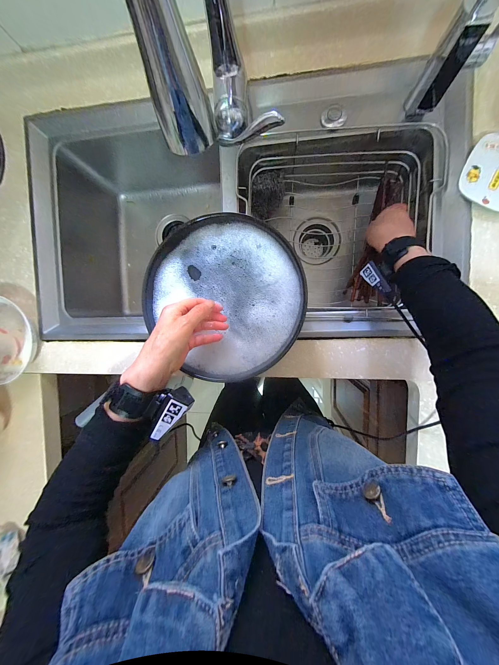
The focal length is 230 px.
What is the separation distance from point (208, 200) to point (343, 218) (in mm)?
372

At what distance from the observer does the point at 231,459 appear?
28.8cm

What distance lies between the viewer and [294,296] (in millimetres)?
371

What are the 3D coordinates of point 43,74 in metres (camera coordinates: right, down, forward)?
(-0.396, -0.496, 0.432)

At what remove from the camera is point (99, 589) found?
0.177 metres

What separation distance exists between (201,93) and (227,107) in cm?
20.2

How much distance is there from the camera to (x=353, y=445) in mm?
267

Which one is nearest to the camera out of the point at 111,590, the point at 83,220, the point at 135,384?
the point at 111,590

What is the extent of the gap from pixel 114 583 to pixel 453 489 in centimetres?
28.2

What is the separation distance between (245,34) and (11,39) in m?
0.411

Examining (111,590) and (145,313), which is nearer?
(111,590)

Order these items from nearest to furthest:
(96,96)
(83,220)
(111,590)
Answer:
(111,590) → (96,96) → (83,220)

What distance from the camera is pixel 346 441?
27.7 cm

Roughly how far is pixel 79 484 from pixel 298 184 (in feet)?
2.116

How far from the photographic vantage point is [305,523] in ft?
0.596

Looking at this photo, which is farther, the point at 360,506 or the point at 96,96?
the point at 96,96

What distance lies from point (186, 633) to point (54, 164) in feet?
2.464

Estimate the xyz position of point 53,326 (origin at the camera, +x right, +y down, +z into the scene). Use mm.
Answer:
(-428, -12, 492)

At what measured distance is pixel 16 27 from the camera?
0.389 m

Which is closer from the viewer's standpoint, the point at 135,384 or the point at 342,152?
the point at 135,384

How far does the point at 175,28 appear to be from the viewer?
15.1 centimetres

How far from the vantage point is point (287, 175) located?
49.2cm

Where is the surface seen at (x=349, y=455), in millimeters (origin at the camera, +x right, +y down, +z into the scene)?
(112, 138, 252)
